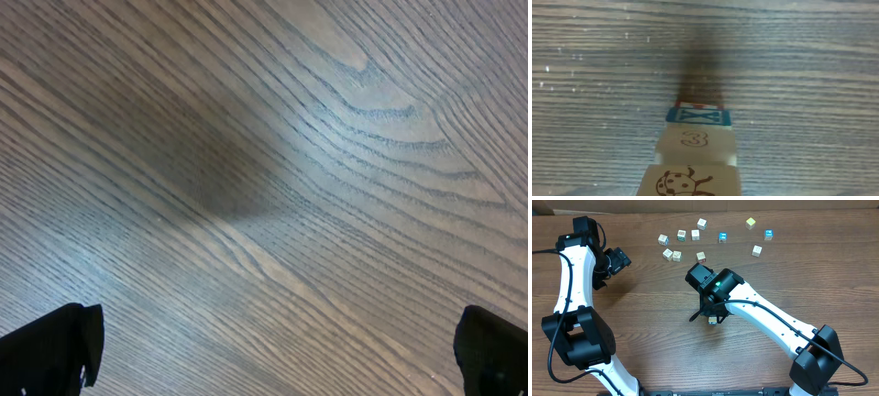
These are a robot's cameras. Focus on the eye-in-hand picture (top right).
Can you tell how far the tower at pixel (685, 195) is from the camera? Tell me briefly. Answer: About 3.6 inches from the camera.
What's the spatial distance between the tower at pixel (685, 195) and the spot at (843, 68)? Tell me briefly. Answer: That's roughly 5.9 inches.
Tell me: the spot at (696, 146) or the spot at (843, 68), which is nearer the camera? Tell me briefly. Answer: It looks like the spot at (696, 146) is nearer.
